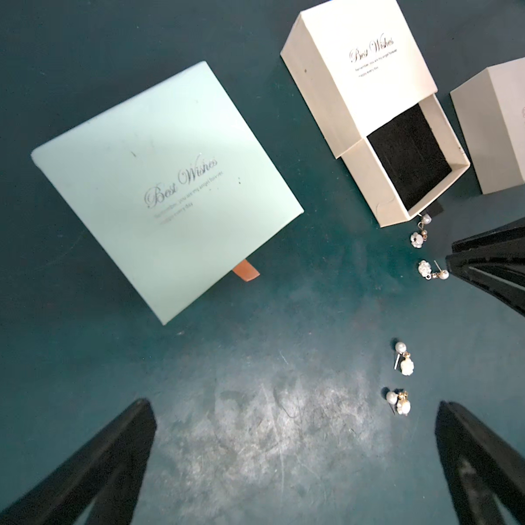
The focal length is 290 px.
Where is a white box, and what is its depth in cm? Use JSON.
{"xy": [351, 55], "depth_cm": 18.3}
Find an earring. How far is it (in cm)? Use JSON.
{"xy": [418, 236], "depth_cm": 23.3}
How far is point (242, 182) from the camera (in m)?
0.152
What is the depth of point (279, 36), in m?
0.206
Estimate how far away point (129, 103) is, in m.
0.137
